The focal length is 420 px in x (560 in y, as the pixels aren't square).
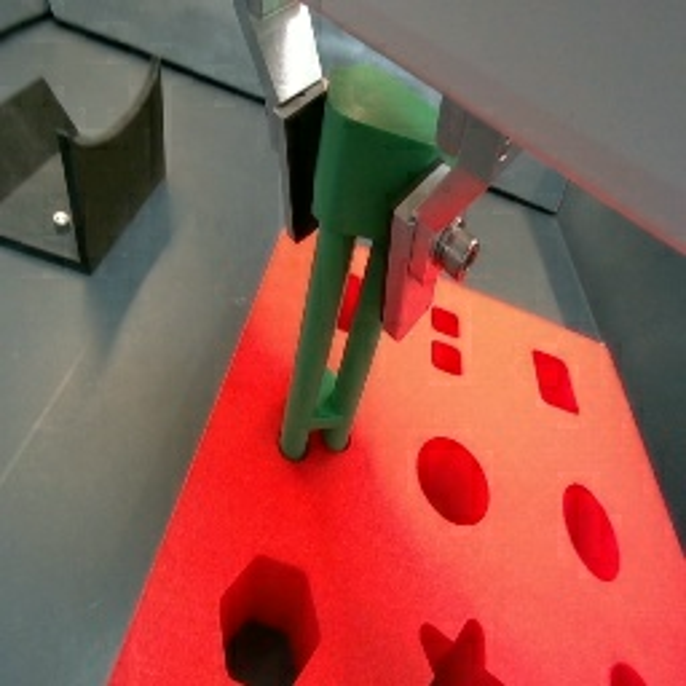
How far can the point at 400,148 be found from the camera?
0.379 ft

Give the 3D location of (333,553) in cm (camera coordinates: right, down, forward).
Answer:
(-0.1, 6.0, 15.9)

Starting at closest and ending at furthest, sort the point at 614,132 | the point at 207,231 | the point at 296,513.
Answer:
the point at 614,132 < the point at 296,513 < the point at 207,231

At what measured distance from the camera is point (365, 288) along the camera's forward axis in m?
0.147

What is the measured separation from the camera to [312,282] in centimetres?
14.3

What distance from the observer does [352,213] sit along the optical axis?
12.4 centimetres

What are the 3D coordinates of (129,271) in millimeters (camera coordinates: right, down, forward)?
(-145, -38, 293)

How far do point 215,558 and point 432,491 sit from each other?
114 mm

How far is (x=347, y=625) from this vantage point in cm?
14.6

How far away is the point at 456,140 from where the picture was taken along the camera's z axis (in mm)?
96

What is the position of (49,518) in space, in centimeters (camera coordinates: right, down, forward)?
(-13.3, 6.1, 19.3)

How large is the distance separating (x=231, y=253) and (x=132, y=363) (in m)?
0.108

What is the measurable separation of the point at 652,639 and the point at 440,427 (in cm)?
10.5

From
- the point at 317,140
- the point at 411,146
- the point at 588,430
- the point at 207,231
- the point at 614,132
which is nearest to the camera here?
the point at 614,132

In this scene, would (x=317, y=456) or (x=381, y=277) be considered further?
(x=317, y=456)

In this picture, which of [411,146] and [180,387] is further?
[180,387]

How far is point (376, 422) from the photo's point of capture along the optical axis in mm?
201

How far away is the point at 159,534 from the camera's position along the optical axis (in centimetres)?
20.1

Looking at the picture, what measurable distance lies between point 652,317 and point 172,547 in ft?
1.238

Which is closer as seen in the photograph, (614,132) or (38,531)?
(614,132)

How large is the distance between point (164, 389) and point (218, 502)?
0.347ft

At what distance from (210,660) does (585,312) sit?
401mm

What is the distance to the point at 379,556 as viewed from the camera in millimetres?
162
